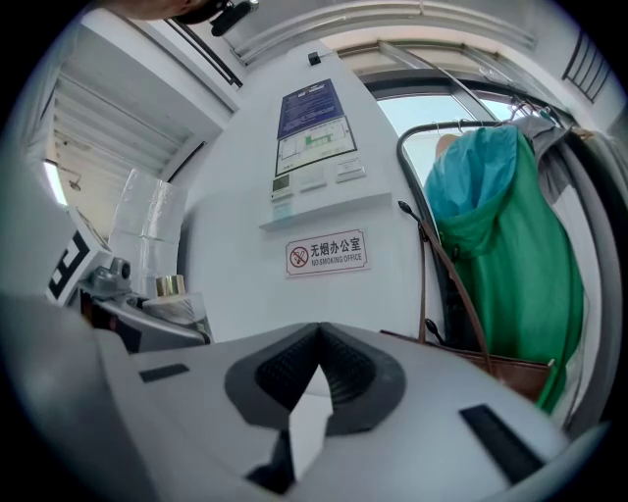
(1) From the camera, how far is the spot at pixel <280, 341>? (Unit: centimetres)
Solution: The depth is 6.9 centimetres.
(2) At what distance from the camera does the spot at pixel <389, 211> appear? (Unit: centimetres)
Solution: Approximately 35.8 centimetres.
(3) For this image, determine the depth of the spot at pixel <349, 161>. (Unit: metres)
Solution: Depth: 0.394 metres.
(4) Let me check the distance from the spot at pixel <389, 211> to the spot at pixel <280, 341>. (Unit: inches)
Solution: I'd say 15.1 inches.
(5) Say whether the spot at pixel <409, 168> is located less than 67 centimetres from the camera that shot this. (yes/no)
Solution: Yes
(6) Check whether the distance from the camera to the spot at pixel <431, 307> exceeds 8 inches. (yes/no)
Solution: Yes
